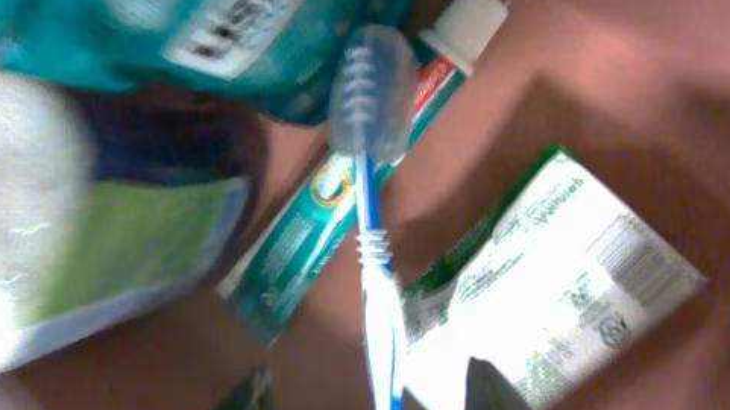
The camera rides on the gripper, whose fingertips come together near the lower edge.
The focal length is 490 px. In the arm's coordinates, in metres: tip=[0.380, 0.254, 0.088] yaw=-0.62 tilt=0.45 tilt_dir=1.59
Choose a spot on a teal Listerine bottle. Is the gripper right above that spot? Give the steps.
Teal Listerine bottle: at (222, 17)
Where the gripper would land: (396, 323)
Gap right in the picture ≈ -0.026 m
Gap up in the picture ≈ 0.071 m
Picture right, in the arm's axes = (cos(yaw), sin(yaw)) = (cos(-0.62), sin(-0.62)) = (0.814, -0.581)
Picture up, in the arm's axes = (-sin(yaw), cos(yaw)) = (0.581, 0.814)
Move = gap right × picture right + gap up × picture up = -0.026 × (0.814, -0.581) + 0.071 × (0.581, 0.814) = (0.020, 0.073) m
Goal = tip + move = (0.380, 0.254) + (0.020, 0.073) = (0.400, 0.327) m
Distance to move = √(0.020² + 0.073²) = 0.076 m
Lined up (within 0.02 m)? 0.076 ≥ 0.02, so no
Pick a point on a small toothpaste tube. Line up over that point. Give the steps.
Small toothpaste tube: at (269, 280)
Where the gripper would land: (396, 323)
Gap right in the picture ≈ -0.057 m
Gap up in the picture ≈ 0.001 m
Picture right, in the arm's axes = (cos(yaw), sin(yaw)) = (cos(-0.62), sin(-0.62)) = (0.814, -0.581)
Picture up, in the arm's axes = (-sin(yaw), cos(yaw)) = (0.581, 0.814)
Move = gap right × picture right + gap up × picture up = -0.057 × (0.814, -0.581) + 0.001 × (0.581, 0.814) = (-0.046, 0.034) m
Goal = tip + move = (0.380, 0.254) + (-0.046, 0.034) = (0.334, 0.288) m
Distance to move = √((-0.046)² + 0.034²) = 0.057 m
Lined up before moving (within 0.02 m)? 0.057 ≥ 0.02, so no
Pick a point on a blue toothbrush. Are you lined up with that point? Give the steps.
Blue toothbrush: at (377, 73)
Where the gripper would land: (396, 323)
Gap right in the picture ≈ -0.007 m
Gap up in the picture ≈ 0.070 m
Picture right, in the arm's axes = (cos(yaw), sin(yaw)) = (cos(-0.62), sin(-0.62)) = (0.814, -0.581)
Picture up, in the arm's axes = (-sin(yaw), cos(yaw)) = (0.581, 0.814)
Move = gap right × picture right + gap up × picture up = -0.007 × (0.814, -0.581) + 0.070 × (0.581, 0.814) = (0.035, 0.061) m
Goal = tip + move = (0.380, 0.254) + (0.035, 0.061) = (0.415, 0.315) m
Distance to move = √(0.035² + 0.061²) = 0.070 m
Lined up (within 0.02 m)? 0.070 ≥ 0.02, so no
